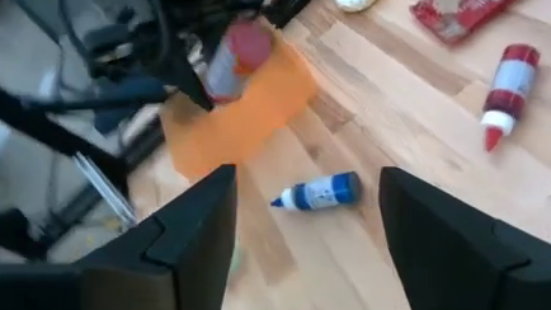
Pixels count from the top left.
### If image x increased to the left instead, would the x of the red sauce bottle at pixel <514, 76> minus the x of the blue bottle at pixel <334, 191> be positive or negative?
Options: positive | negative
negative

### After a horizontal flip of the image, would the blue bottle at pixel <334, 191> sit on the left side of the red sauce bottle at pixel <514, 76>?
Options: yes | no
no

